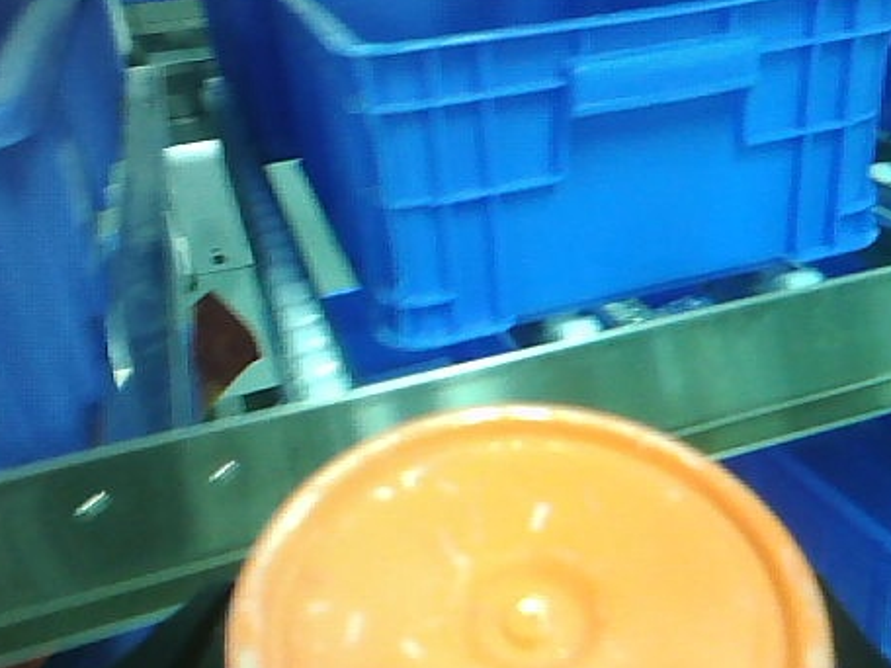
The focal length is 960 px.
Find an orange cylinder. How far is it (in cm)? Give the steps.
Position in the image: (528, 641)
Endpoints: (227, 641), (829, 641)
Size in the image = 829 − 227 = 602 px
Physical size ≈ 5.2 cm
Distance = focal length × physical size / size in the image = 960 × 5.2 / 602 = 8.3 cm
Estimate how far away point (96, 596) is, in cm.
46.1
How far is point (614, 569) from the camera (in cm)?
8.7
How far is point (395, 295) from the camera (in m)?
0.55
